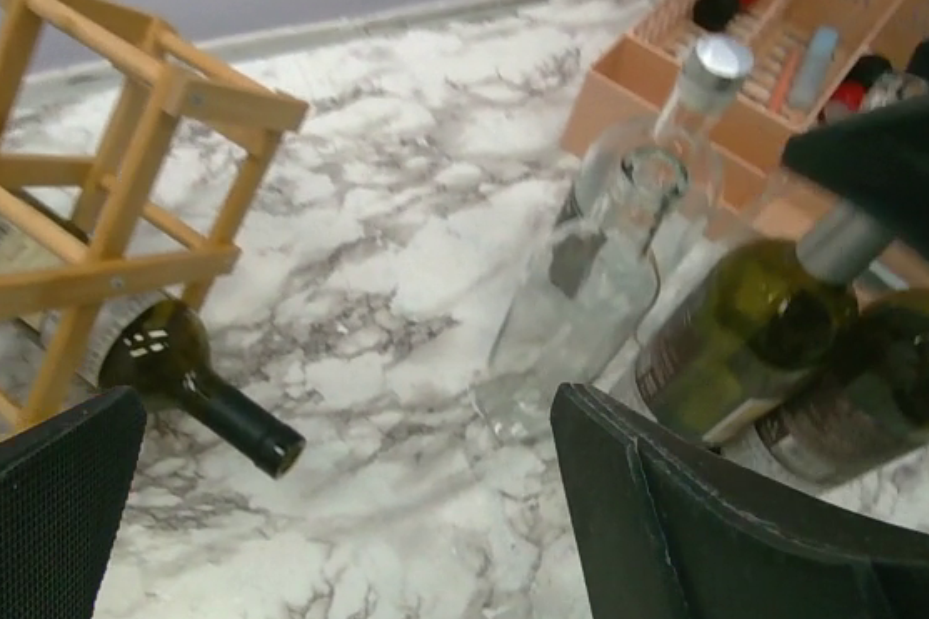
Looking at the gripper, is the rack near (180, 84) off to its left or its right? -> Left.
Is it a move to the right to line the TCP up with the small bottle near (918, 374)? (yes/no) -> Yes.
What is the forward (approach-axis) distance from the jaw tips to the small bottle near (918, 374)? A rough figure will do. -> 11 cm.
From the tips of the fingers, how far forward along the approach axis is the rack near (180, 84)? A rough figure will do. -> 22 cm.
